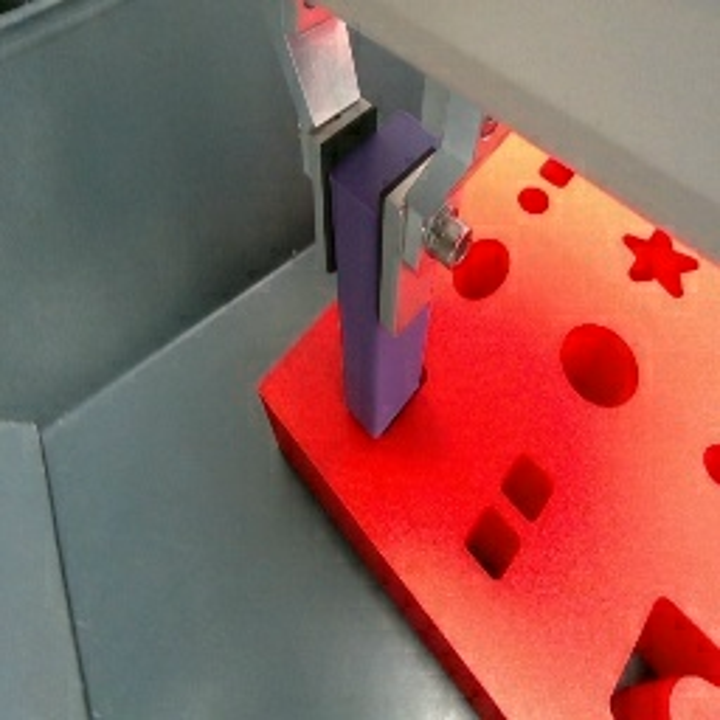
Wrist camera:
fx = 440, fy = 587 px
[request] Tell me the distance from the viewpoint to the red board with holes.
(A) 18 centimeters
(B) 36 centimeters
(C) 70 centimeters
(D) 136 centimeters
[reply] (A)
